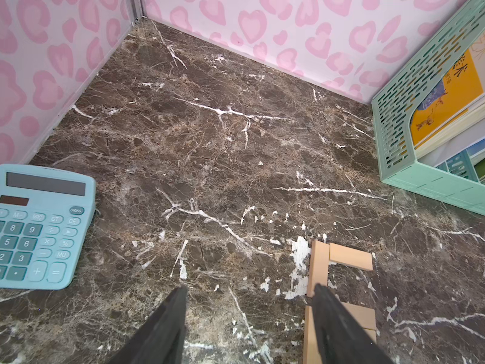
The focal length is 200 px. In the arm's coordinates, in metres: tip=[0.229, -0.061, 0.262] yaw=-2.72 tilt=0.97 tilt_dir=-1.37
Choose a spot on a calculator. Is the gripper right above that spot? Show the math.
Calculator: at (29, 226)
Going straight down, the gripper lands at: (201, 292)
Error right in the image ≈ -0.230 m
Error up in the image ≈ 0.074 m
Image right, in the arm's axes = (cos(yaw), sin(yaw)) = (cos(-2.72), sin(-2.72)) = (-0.912, -0.409)
Image up, in the arm's axes = (-sin(yaw), cos(yaw)) = (0.409, -0.912)
Move = error right × image right + error up × image up = -0.230 × (-0.912, -0.409) + 0.074 × (0.409, -0.912) = (0.240, 0.027) m
New position = tip + move = (0.229, -0.061) + (0.240, 0.027) = (0.469, -0.034) m
Length of the move = √(0.240² + 0.027²) = 0.242 m
Lined up (within 0.02 m)? 0.242 ≥ 0.02, so no
